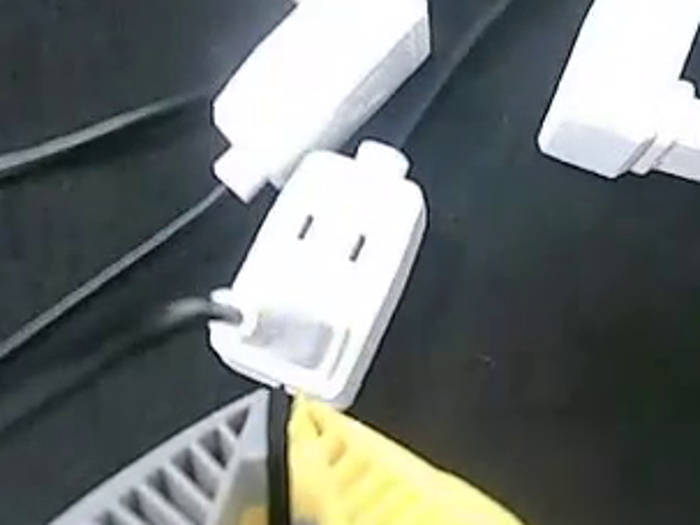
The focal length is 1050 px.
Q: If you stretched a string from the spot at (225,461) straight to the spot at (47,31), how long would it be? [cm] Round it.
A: approx. 16 centimeters
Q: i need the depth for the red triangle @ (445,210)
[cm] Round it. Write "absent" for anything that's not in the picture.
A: absent
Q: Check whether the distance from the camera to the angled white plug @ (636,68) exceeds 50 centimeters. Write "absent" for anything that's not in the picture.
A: no
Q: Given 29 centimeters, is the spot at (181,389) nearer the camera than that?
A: yes
